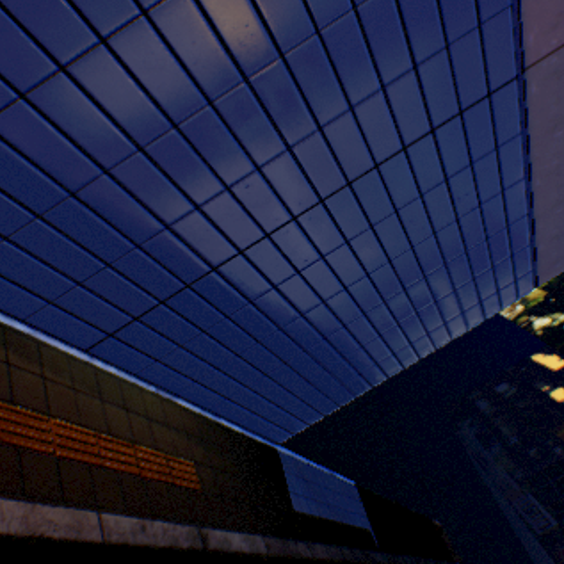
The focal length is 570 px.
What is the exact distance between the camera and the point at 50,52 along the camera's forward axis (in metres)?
3.15

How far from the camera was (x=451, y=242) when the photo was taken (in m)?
6.22

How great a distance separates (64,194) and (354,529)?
326 inches

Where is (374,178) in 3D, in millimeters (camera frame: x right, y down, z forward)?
(822, -906, 4923)

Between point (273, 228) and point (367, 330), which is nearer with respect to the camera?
point (273, 228)

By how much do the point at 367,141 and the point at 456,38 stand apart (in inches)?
39.2

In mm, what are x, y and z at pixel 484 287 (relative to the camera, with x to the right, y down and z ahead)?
(2709, 66, 7399)

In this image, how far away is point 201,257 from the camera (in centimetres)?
485

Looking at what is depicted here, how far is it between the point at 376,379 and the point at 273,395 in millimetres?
1766

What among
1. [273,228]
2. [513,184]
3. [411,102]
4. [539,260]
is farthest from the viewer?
[539,260]

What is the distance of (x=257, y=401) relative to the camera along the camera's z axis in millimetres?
7320

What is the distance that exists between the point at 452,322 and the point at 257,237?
404cm

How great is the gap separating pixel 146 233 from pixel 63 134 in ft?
3.51

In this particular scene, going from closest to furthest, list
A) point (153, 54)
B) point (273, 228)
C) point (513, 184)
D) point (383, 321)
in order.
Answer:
point (153, 54), point (273, 228), point (513, 184), point (383, 321)

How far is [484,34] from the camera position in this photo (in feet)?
13.6

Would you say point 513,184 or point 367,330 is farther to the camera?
point 367,330

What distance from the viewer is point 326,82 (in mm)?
3959

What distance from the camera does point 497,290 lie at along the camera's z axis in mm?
7634

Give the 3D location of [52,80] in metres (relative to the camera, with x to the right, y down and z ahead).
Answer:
(-1.28, -1.13, 3.27)

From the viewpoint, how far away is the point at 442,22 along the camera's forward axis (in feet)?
12.9

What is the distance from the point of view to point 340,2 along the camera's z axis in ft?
11.6

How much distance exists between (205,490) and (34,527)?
2.44 meters

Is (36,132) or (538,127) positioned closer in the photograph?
(36,132)
